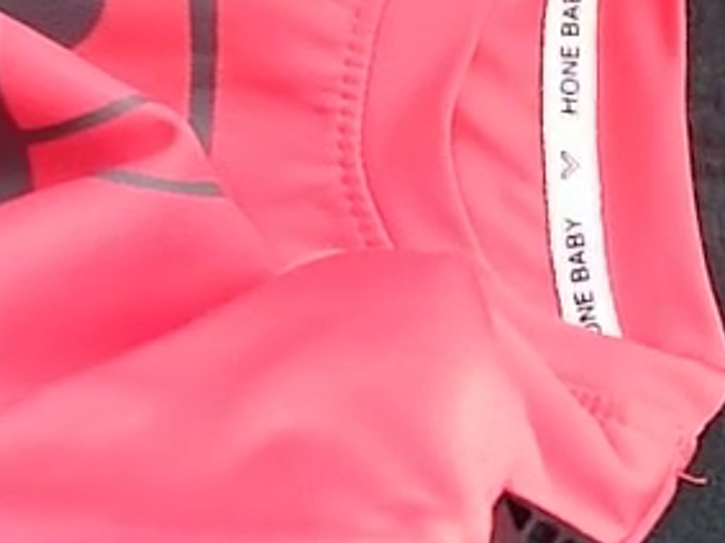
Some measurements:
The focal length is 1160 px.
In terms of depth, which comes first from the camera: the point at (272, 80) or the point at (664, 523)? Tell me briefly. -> the point at (272, 80)
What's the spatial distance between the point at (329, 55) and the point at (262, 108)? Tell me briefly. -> Approximately 0.014 meters.
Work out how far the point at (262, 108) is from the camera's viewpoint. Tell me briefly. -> Looks like 0.186 meters.
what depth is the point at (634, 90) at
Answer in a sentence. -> That's 0.203 meters.
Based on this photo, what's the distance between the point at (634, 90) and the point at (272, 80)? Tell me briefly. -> Approximately 0.064 meters.
